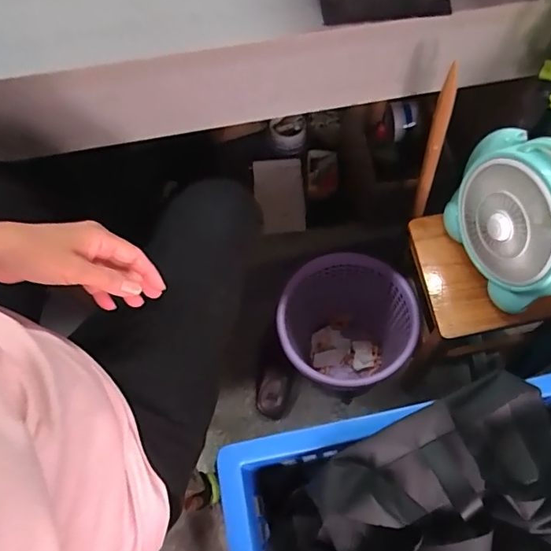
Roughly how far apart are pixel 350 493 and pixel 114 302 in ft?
1.07

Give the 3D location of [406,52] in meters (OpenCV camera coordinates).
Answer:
(0.167, -0.275, 0.584)

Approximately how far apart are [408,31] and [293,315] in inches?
29.13

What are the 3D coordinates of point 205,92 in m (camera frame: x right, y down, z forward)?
(-0.079, -0.219, 0.607)

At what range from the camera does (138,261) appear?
1.630 ft

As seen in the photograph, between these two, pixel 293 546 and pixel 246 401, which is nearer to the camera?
pixel 293 546

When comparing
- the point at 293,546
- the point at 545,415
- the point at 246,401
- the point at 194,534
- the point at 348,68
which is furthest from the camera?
the point at 246,401

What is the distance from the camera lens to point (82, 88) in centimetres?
59.1

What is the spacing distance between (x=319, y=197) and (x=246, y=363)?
16.65 inches

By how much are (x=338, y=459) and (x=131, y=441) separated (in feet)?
0.69

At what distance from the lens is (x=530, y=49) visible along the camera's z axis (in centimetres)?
60.8

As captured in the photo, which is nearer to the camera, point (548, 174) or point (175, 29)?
point (548, 174)

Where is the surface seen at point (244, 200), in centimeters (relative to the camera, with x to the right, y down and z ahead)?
(-3.4, -9.2, 61.1)

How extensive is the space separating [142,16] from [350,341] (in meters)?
0.77

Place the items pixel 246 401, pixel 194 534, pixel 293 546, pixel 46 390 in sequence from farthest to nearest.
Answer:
pixel 246 401 > pixel 194 534 > pixel 293 546 > pixel 46 390

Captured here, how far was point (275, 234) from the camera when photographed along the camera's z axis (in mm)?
1071

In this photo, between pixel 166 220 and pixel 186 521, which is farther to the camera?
pixel 186 521

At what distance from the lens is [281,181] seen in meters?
1.10

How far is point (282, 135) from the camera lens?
43.08 inches

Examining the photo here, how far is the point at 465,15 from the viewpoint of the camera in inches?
21.98

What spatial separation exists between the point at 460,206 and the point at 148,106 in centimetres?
47.7

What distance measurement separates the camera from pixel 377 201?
37.85 inches

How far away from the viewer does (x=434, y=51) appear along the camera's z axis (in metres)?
0.58
